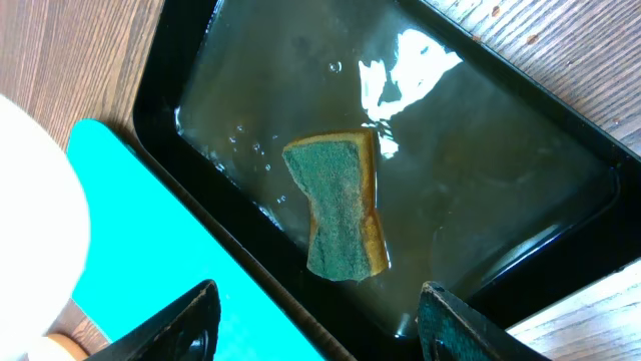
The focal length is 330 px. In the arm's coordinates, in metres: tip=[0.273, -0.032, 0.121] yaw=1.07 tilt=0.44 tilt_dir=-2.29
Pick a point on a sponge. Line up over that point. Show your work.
Sponge: pixel (341, 205)
Where the gripper would land: (403, 175)
Gap right in the image ≈ -0.033 m
Gap up in the image ≈ -0.018 m
Image right, in the arm's axes = (cos(yaw), sin(yaw)) = (cos(1.07), sin(1.07)) = (0.480, 0.877)
Image up, in the arm's axes = (-sin(yaw), cos(yaw)) = (-0.877, 0.480)
Move = gap right × image right + gap up × image up = -0.033 × (0.480, 0.877) + (-0.018) × (-0.877, 0.480) = (0.000, -0.038) m
Goal = tip + move = (0.273, -0.032) + (0.000, -0.038) = (0.273, -0.070) m
Distance to move = √(0.000² + (-0.038)²) = 0.038 m
Lined up to begin with (within 0.02 m)? 0.038 ≥ 0.02, so no
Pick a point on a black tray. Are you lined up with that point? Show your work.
Black tray: pixel (501, 171)
Where the gripper would land: (403, 175)
Gap right in the image ≈ 0.053 m
Gap up in the image ≈ 0.010 m
Image right, in the arm's axes = (cos(yaw), sin(yaw)) = (cos(1.07), sin(1.07)) = (0.480, 0.877)
Image up, in the arm's axes = (-sin(yaw), cos(yaw)) = (-0.877, 0.480)
Move = gap right × image right + gap up × image up = 0.053 × (0.480, 0.877) + 0.010 × (-0.877, 0.480) = (0.017, 0.051) m
Goal = tip + move = (0.273, -0.032) + (0.017, 0.051) = (0.290, 0.019) m
Distance to move = √(0.017² + 0.051²) = 0.054 m
Lined up (within 0.02 m)? 0.054 ≥ 0.02, so no
